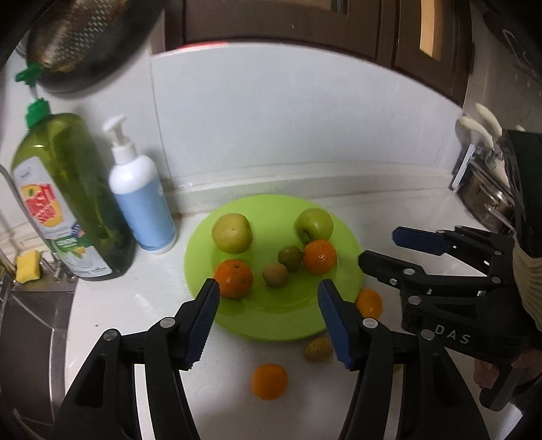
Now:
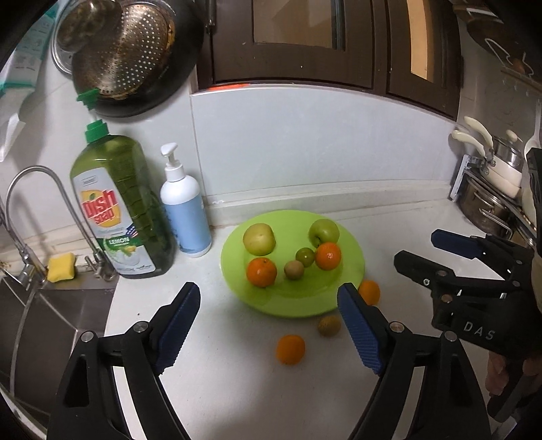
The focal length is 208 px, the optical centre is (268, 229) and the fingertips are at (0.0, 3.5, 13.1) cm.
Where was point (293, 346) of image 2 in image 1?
[273, 378]
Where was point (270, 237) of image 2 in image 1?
[246, 231]
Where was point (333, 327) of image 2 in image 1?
[324, 353]
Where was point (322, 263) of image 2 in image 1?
[311, 267]
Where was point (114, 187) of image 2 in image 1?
[51, 180]
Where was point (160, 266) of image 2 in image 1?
[116, 267]
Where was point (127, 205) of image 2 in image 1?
[68, 200]
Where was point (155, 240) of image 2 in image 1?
[107, 237]
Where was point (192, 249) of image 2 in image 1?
[152, 246]
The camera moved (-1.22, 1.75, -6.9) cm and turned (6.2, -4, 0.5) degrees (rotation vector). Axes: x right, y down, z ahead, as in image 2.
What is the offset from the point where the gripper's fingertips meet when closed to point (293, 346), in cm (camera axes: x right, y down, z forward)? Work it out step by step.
Match in image 1: (273, 378)
Lens distortion: too large to triangulate
Estimated depth ≈ 19.6 cm
Right of the camera ≈ 2.7 cm
Down from the camera ≈ 12.4 cm
Offset = (right, down, depth) − fingertips = (2.7, 12.4, 19.6) − (0.0, 3.5, 13.1) = (2.7, 8.9, 6.5) cm
If I closed now, would that point be between the fingertips? no
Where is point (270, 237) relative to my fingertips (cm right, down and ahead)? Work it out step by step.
Match in image 1: (246, 231)
Lens distortion: small
Corrected for the turn = (246, 231) rotated by (-6.2, 4, -0.5) degrees = (261, 254)
Shift in y = 254 − 237 = 17 px
Pixels from centre = 254 − 229 = 25 px
Depth = (focal length × move down − pixels from centre × move ahead) ÷ shift = (208 × 1.75 − 25 × (-6.9)) ÷ 17 = (364 − (-172.5)) ÷ 17 = 536.5 ÷ 17 = 31.6 cm
Right of the camera = (x − centre x) × depth ÷ focal length = (270 − 268) × 31.6 ÷ 208 = 0.3 cm
Down from the camera = (y − centre y) × depth ÷ focal length = (237 − 229) × 31.6 ÷ 208 = 1.2 cm
Offset = (right, down, depth) − fingertips = (0.3, 1.2, 31.6) − (0.0, 3.5, 13.1) = (0.3, -2.3, 18.5) cm
If I closed now, would that point be between the fingertips? no
